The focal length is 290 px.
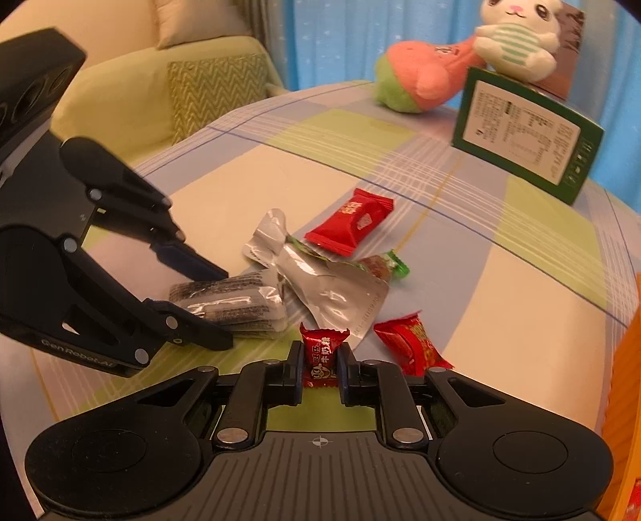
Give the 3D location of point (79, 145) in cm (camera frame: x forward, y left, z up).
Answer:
(12.0, 14.0, 7.7)

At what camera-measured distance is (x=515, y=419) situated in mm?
55

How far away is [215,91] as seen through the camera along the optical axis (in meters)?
0.94

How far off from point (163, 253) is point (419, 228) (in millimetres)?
205

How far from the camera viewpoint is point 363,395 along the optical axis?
0.09 metres

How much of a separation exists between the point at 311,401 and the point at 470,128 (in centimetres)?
39.4

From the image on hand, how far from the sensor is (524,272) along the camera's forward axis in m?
0.22

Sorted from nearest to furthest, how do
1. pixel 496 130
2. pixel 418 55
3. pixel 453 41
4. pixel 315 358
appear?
pixel 315 358
pixel 496 130
pixel 418 55
pixel 453 41

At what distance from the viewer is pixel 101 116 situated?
798 mm

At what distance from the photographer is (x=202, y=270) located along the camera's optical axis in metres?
0.18

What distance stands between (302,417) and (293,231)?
5.90 inches

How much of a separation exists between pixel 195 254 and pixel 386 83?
1.433ft

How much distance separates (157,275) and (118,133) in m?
1.11

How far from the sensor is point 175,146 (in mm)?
366

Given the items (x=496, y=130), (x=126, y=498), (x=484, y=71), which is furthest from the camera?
(x=496, y=130)

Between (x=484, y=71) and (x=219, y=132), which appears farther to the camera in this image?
(x=219, y=132)

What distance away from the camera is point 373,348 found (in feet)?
0.59

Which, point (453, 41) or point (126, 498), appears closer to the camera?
point (126, 498)

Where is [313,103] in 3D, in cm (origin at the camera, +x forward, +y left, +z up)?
(46.8, 1.0, 30.8)

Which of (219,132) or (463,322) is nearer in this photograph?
(463,322)

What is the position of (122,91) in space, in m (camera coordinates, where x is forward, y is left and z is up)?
(0.803, 0.754, 0.712)

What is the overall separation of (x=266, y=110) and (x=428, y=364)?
459 mm

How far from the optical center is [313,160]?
327mm
